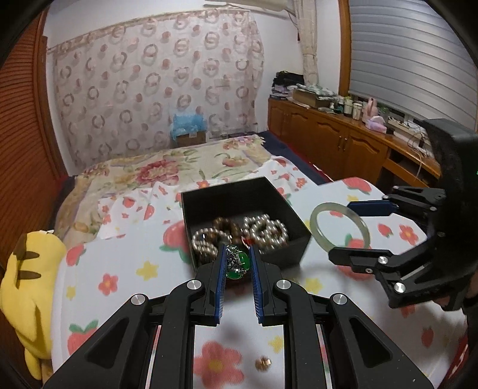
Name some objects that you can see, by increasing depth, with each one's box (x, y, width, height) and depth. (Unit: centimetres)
- pearl bracelet: [191, 228, 41, 30]; 20.9 cm
- pearl bracelet: [243, 214, 46, 37]; 23.0 cm
- black open box: [181, 177, 130, 94]; 28.0 cm
- pink bottle: [362, 98, 16, 25]; 106.8 cm
- wooden cabinet: [341, 129, 47, 54]; 109.3 cm
- cardboard box: [292, 89, 39, 20]; 141.2 cm
- wooden cabinet: [305, 117, 43, 63]; 141.6 cm
- cardboard box: [175, 131, 31, 17]; 167.4 cm
- blue plastic bag: [171, 114, 36, 26]; 175.0 cm
- wooden cabinet: [283, 111, 29, 48]; 175.1 cm
- wooden cabinet: [268, 104, 19, 34]; 197.3 cm

